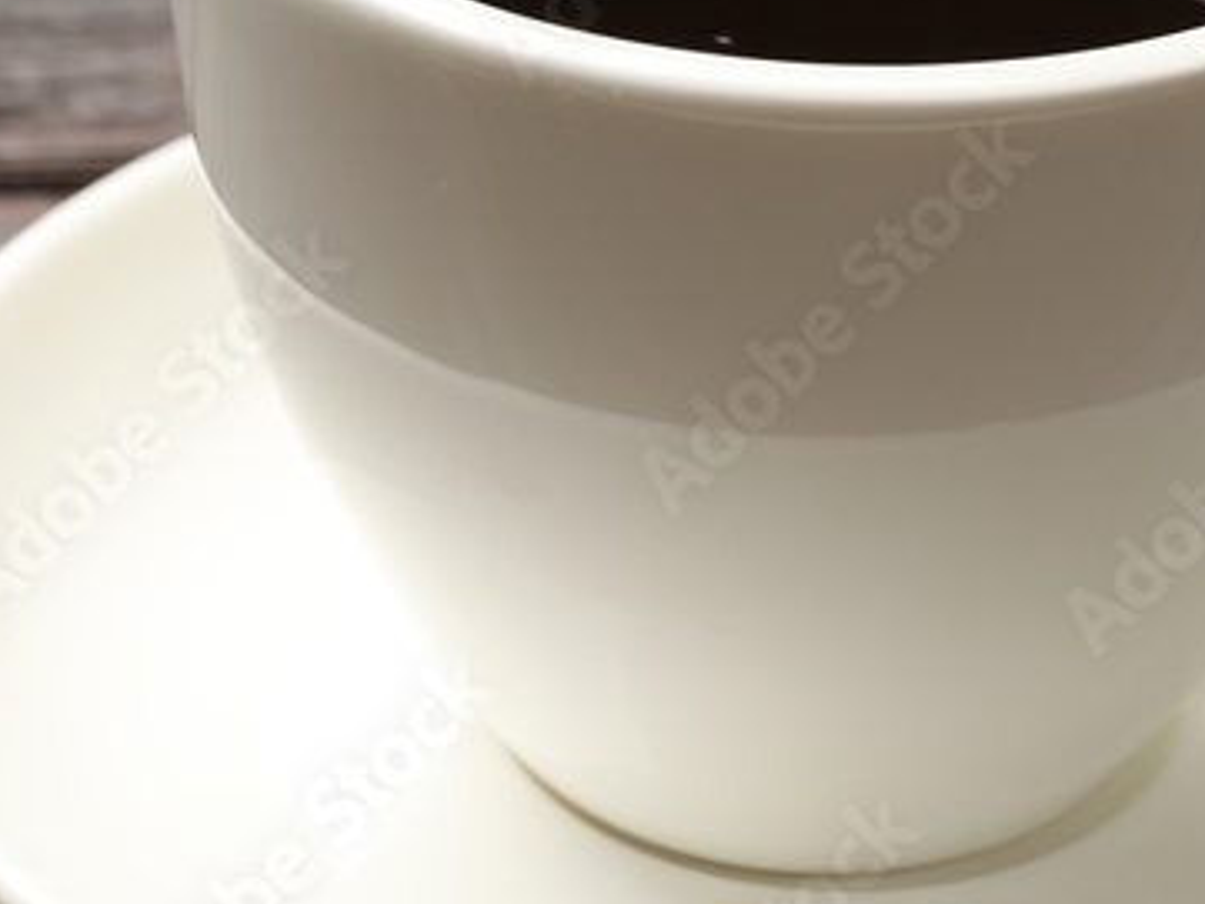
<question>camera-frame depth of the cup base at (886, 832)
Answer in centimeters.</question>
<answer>Maybe 36.0 centimeters.</answer>
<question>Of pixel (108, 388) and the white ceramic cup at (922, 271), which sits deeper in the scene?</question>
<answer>It's pixel (108, 388).</answer>
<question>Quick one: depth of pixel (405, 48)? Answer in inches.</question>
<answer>About 12.8 inches from the camera.</answer>
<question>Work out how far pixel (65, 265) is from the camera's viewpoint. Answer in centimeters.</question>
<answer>I'd say 40.4 centimeters.</answer>
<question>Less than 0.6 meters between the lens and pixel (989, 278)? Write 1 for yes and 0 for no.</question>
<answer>1</answer>
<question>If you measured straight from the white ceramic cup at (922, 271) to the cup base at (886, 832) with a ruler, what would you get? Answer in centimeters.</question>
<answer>They're about 5.3 centimeters apart.</answer>
